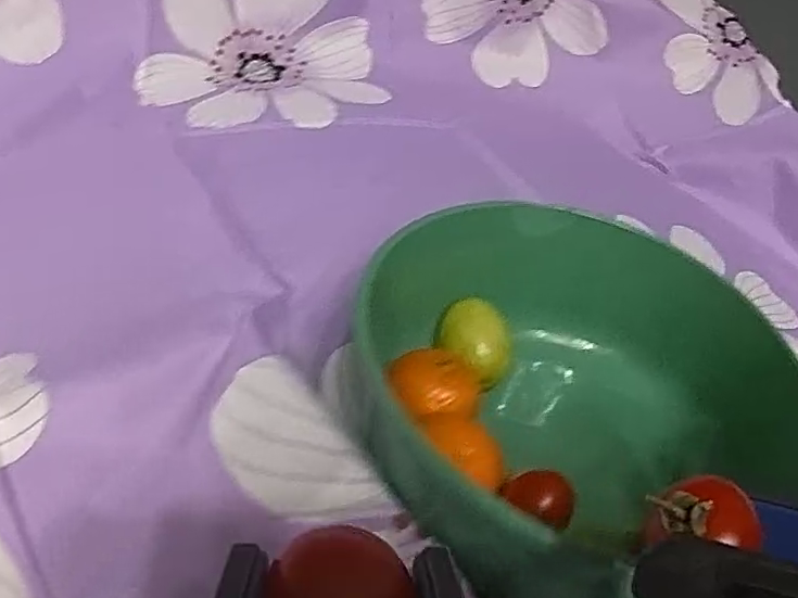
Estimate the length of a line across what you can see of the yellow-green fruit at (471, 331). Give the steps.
Physical span ≈ 4.0 cm
Endpoints: (447, 309), (509, 364)
Apparent span = √((509 - 447)² + (364 - 309)²) = 83 px
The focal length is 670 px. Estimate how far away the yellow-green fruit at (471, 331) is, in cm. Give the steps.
Distance = focal length × physical span / apparent span = 670 × 4.0 / 83 = 32.3 cm
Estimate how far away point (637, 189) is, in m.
0.578
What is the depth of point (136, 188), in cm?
39.7
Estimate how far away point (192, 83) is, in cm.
53.1
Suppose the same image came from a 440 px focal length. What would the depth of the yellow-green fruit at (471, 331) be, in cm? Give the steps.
Distance = focal length × physical span / apparent span = 440 × 4.0 / 83 = 21.2 cm
